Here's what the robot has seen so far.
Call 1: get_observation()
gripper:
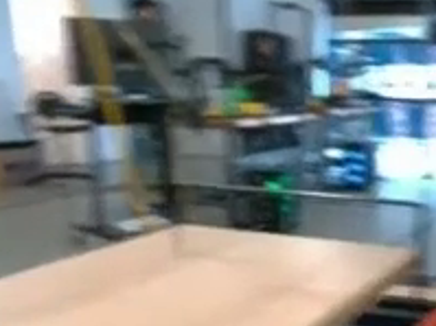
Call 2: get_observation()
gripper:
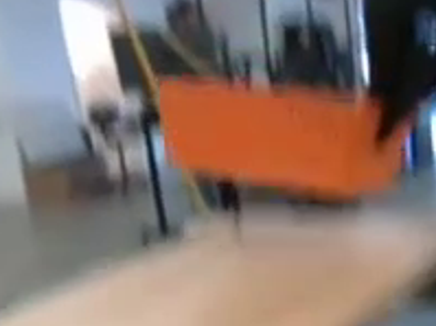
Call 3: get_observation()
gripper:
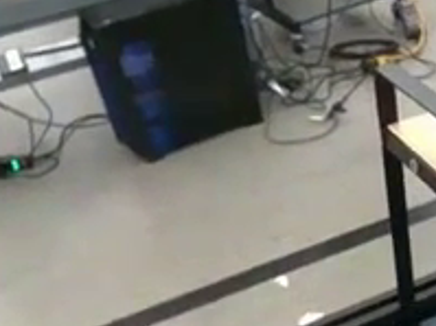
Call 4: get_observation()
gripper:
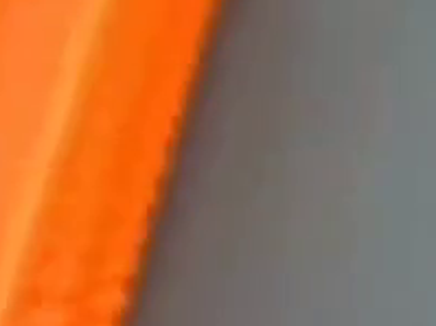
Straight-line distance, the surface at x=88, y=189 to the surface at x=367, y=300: 0.2 feet.
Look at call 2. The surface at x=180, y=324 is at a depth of 1.1 feet.
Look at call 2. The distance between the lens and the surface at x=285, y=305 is 1.1 feet.
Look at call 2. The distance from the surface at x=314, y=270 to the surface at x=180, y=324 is 0.3 feet.
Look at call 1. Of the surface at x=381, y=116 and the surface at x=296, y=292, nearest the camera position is the surface at x=296, y=292.
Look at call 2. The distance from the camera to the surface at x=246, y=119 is 1.5 feet.
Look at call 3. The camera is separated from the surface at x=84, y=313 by 6.5 feet.
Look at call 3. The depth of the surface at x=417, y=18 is 10.1 feet.
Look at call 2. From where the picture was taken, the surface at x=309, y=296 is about 1.2 feet away.
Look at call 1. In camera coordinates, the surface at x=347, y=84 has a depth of 13.5 feet.
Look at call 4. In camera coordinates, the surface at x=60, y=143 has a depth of 0.4 feet.
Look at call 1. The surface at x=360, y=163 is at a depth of 13.5 feet.
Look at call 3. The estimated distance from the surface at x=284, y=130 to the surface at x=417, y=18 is 3.0 feet.
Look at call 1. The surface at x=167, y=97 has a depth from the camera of 13.4 feet.
